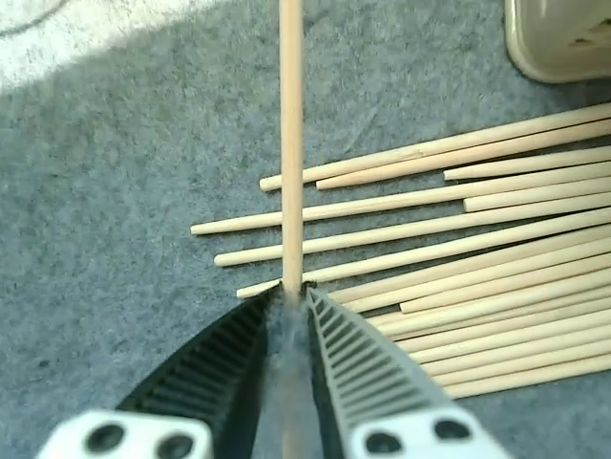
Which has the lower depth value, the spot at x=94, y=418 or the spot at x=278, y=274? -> The spot at x=94, y=418
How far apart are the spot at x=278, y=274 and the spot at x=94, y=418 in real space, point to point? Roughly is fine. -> 12 cm
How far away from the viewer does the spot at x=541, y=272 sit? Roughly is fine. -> 17 cm
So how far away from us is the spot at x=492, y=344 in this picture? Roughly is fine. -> 17 cm
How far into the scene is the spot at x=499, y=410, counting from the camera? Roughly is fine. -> 18 cm
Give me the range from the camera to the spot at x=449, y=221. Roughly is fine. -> 17 cm
